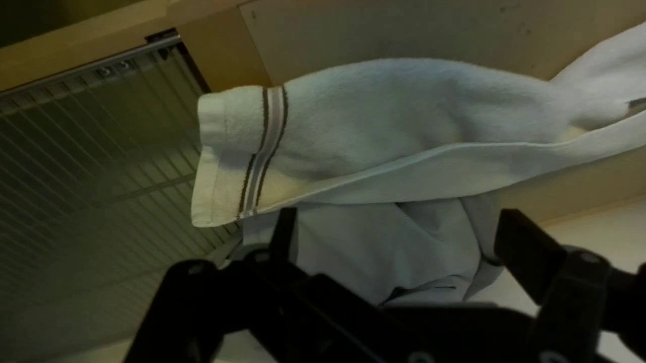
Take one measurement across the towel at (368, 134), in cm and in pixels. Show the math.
True size ≈ 35.7 cm
Opposite edges: (201, 157), (626, 101)
Size in the image = √((626 − 201)² + (157 − 101)²) = 429 px
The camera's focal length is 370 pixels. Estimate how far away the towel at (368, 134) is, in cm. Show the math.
Distance from the camera = focal length × true size ÷ size in the image = 370 × 35.7 ÷ 429 = 30.8 cm
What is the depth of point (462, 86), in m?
0.291
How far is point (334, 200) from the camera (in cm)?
35.4
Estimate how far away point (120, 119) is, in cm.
30.0
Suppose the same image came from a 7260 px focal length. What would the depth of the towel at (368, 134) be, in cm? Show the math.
Distance from the camera = focal length × true size ÷ size in the image = 7260 × 35.7 ÷ 429 = 604.2 cm
